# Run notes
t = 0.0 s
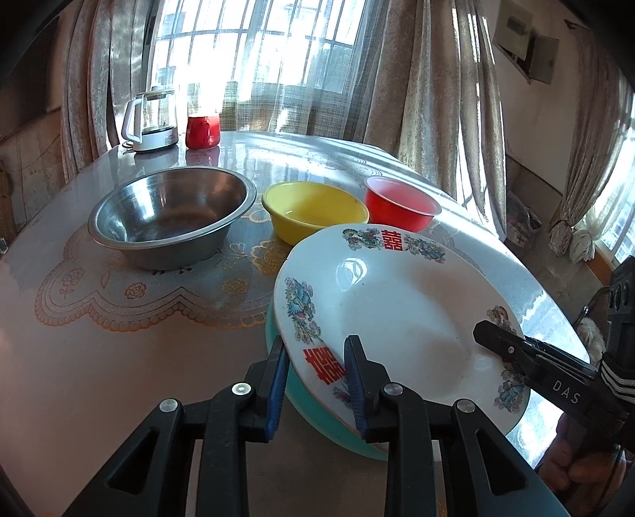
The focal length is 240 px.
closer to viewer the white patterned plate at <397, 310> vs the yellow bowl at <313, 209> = The white patterned plate
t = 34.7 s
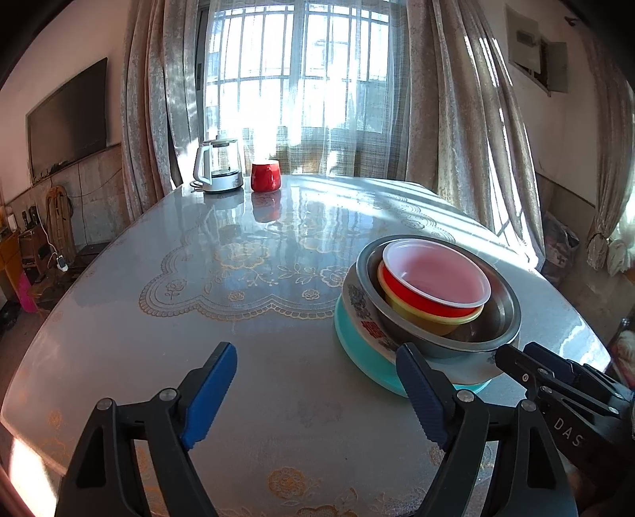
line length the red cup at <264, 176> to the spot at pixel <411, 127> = 75.5 centimeters
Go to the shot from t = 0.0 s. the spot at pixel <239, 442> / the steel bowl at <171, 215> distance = 26.9 centimeters
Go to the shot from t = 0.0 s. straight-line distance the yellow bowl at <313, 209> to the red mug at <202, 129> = 39.0 centimeters
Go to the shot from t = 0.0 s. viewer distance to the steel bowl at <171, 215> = 24.5 centimeters
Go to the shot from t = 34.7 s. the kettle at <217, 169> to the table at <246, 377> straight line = 66.4 centimeters
